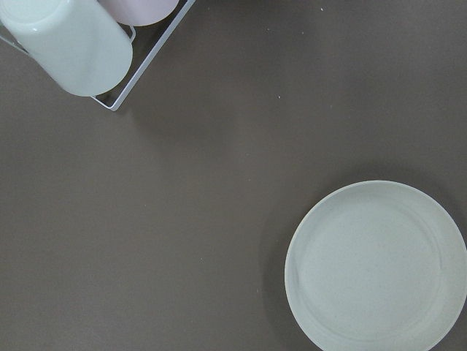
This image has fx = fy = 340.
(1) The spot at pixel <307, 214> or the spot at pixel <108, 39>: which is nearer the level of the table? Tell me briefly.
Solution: The spot at pixel <307, 214> is lower.
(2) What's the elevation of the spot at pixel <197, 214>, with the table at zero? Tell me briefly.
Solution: Its height is 0.000m.
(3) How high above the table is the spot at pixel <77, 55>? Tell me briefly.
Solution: Its height is 0.128m.
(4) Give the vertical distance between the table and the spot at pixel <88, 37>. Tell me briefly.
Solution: Its height is 0.132m.
